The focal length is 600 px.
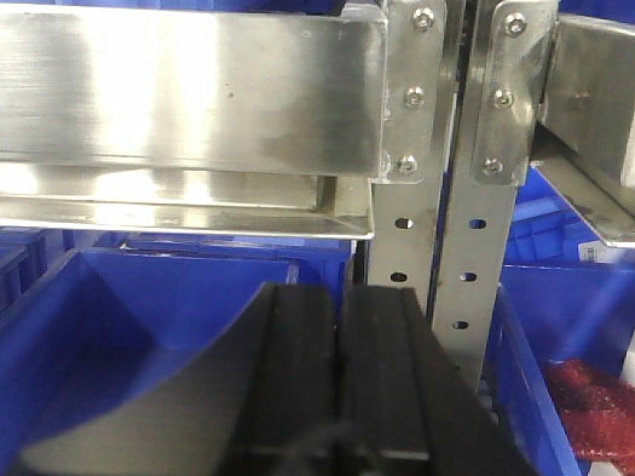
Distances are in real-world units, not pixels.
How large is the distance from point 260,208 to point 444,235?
0.217m

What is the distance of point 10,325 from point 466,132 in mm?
621

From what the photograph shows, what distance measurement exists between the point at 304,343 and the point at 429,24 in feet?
0.924

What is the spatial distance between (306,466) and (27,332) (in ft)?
2.623

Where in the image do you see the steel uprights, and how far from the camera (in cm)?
(448,153), 40.4 cm

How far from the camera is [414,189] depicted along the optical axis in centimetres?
40.9

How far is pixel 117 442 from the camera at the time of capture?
0.214 feet

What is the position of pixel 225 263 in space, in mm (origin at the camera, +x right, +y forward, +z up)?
(-137, 895, -38)

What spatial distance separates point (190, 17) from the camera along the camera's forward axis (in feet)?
0.740

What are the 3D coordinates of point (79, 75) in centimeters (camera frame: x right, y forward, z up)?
(-9.9, 24.6, 6.7)

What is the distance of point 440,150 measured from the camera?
0.394 meters

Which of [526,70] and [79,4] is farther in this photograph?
[526,70]

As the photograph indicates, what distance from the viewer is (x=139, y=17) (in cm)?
22.0

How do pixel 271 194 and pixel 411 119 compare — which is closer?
pixel 271 194

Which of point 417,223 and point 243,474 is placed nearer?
point 243,474

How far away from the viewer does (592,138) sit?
11.87 inches

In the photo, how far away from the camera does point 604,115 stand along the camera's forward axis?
11.25 inches

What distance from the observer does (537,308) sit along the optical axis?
3.014ft
